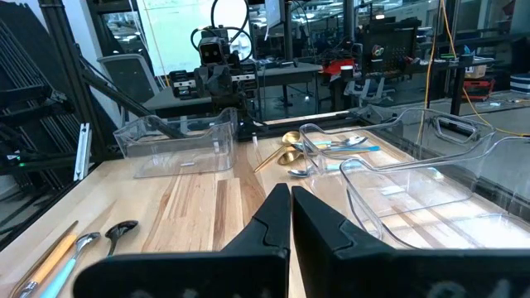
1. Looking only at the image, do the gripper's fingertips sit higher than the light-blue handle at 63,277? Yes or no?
Yes
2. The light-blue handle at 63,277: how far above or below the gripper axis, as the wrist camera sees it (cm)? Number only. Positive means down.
20.9
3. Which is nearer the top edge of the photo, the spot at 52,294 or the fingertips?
The fingertips
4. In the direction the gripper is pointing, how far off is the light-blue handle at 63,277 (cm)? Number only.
15.3
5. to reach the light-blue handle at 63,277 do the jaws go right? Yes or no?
No
